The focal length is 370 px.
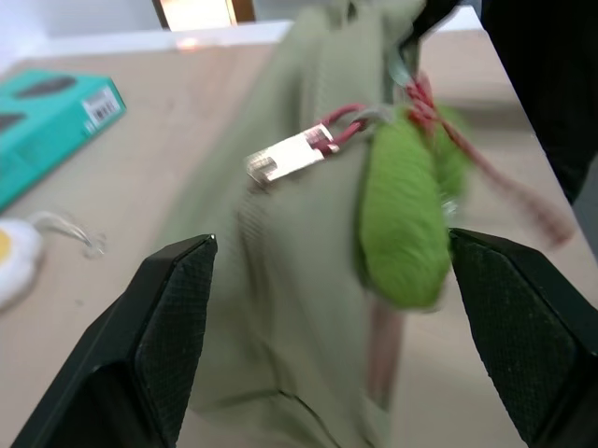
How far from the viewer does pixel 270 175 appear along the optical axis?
101 mm

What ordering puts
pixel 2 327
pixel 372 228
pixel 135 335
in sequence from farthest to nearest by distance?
pixel 2 327 > pixel 372 228 > pixel 135 335

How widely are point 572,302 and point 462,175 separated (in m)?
0.053

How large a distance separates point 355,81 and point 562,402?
0.305ft

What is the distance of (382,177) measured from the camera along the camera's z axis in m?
0.097

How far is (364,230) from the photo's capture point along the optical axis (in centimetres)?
9.6

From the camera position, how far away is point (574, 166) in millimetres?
789

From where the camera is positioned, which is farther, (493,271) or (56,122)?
(56,122)

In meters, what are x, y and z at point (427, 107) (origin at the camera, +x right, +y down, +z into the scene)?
(0.039, -0.036, 0.112)

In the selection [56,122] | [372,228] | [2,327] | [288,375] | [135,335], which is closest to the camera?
[135,335]

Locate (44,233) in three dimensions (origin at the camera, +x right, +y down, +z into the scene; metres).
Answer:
(-0.232, 0.008, 0.332)

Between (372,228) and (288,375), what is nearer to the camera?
(372,228)

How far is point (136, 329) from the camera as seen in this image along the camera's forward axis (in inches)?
2.40

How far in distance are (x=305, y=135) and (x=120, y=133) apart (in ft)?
1.336

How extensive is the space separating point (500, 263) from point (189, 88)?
0.502 m

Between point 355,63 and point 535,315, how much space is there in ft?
0.294

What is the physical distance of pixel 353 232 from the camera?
0.329ft

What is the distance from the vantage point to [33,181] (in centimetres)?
37.7

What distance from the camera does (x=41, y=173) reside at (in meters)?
0.384

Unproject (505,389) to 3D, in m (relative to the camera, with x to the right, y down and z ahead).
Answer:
(0.042, 0.034, 0.075)

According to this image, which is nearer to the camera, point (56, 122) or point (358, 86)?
point (358, 86)

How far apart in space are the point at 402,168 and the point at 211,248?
0.179 feet

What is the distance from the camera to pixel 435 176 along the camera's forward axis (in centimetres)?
10.4
